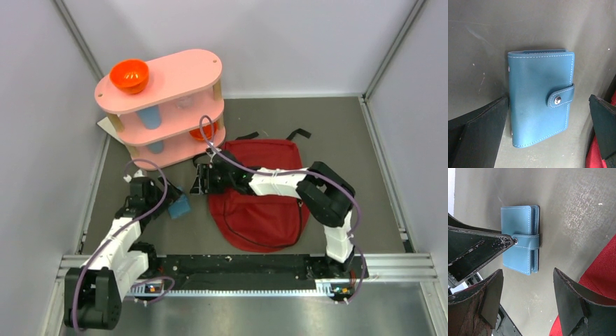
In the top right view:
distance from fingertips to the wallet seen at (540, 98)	0.8cm
